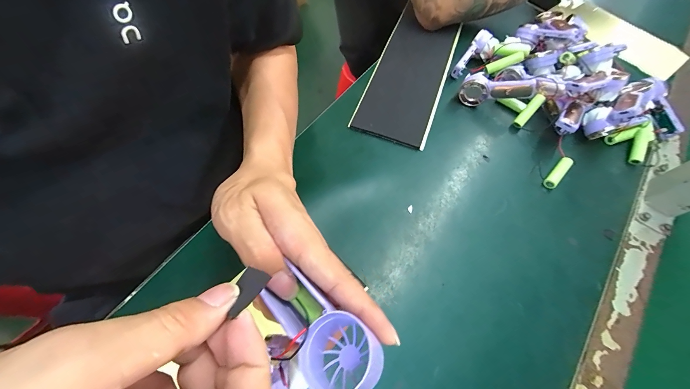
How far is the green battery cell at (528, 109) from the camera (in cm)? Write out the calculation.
Edge pixels: (543, 94), (515, 126)
Actual size: about 5.8 cm
Size in pixels = sqrt((543 - 515)^2 + (126 - 94)^2) = 43 px
Focal length: about 290 px
Distance = focal length * actual size / size in pixels = 290 * 5.8 / 43 = 39.1 cm
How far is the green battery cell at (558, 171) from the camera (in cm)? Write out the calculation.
Edge pixels: (570, 157), (546, 188)
Actual size: about 5.0 cm
Size in pixels = sqrt((570 - 546)^2 + (188 - 157)^2) = 39 px
Distance = focal length * actual size / size in pixels = 290 * 5.0 / 39 = 37.2 cm
